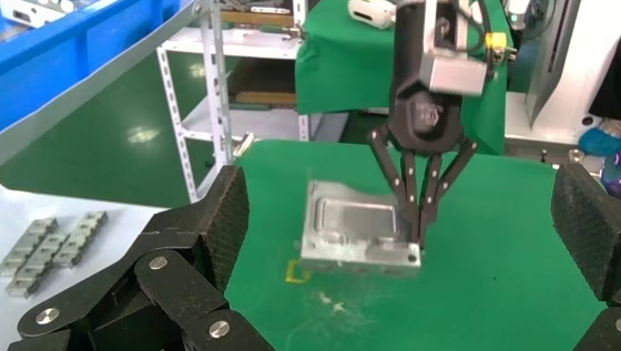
In camera coordinates, the surface at x=285, y=343 has a depth of 18.4 in.
In this photo, of the surface at x=435, y=132 and the surface at x=316, y=247, the one closer to the camera is the surface at x=435, y=132.
The straight-line distance between the surface at x=285, y=343 and the surface at x=316, y=247 is 4.0 in.
Measured in 3D, the distance from the surface at x=439, y=144 to the surface at x=321, y=272 is 8.3 in.
The surface at x=439, y=144 is at a depth of 15.7 in.
From the look of it, the surface at x=321, y=272 is 20.9 in from the camera.
Relative to the camera, the surface at x=311, y=248 sits at a depth of 20.4 in.
A string stretched from the surface at x=311, y=248 to the surface at x=435, y=132 would measure 7.8 in.
